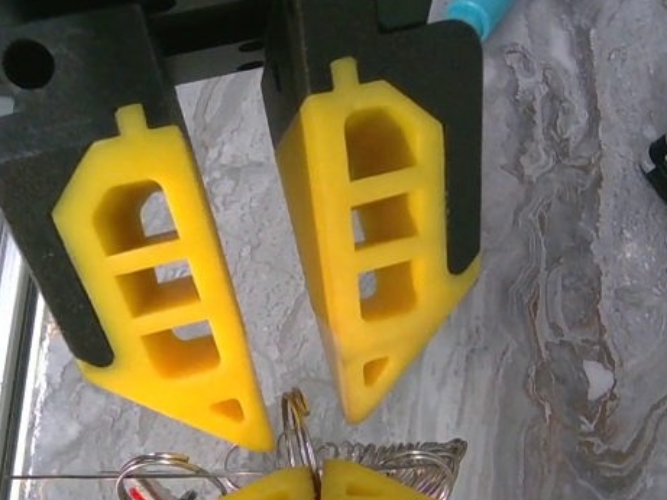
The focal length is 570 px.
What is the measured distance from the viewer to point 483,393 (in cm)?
29.5

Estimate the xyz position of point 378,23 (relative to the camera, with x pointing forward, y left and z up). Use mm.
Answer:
(79, -6, 31)

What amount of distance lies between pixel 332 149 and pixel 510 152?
0.981ft

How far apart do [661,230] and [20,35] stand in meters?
0.376

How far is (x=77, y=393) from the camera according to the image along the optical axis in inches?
10.05

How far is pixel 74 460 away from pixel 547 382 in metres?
0.241

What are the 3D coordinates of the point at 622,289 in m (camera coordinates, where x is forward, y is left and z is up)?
(0.336, -0.170, -0.024)

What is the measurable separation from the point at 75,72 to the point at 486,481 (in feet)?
0.889

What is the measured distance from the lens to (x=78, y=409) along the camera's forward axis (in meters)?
0.253

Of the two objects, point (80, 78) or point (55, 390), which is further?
point (55, 390)

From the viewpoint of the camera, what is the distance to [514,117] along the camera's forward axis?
0.368 metres

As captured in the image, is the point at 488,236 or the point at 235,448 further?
the point at 488,236

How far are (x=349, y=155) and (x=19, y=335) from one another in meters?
0.232

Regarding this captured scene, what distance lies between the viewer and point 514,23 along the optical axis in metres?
0.399

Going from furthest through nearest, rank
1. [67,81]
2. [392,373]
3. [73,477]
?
[73,477] > [392,373] > [67,81]

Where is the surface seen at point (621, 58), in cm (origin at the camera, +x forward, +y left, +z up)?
(40.7, -20.1, 13.3)

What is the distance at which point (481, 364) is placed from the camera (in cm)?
30.1

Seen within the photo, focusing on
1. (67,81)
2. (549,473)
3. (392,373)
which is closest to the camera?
(67,81)

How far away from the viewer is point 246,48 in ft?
0.379

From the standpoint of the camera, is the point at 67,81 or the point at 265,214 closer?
the point at 67,81

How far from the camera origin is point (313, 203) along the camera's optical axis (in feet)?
0.288

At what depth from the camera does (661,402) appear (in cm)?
31.4
